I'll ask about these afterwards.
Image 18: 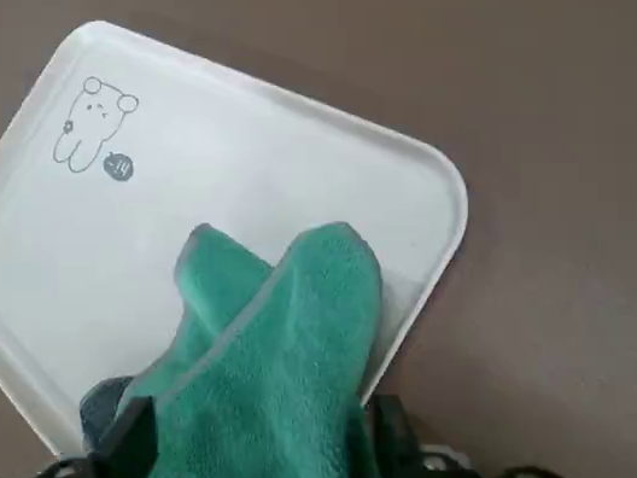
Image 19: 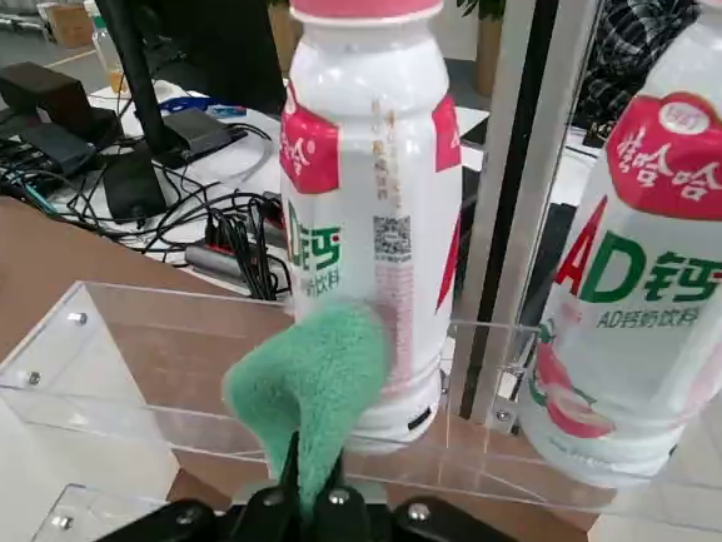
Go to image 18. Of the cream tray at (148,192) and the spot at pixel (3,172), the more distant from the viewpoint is the spot at pixel (3,172).
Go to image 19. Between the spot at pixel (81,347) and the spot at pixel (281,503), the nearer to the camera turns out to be the spot at pixel (281,503).
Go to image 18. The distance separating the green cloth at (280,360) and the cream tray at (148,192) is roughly 152 millimeters.
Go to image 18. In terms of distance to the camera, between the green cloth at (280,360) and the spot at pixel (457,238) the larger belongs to the spot at pixel (457,238).
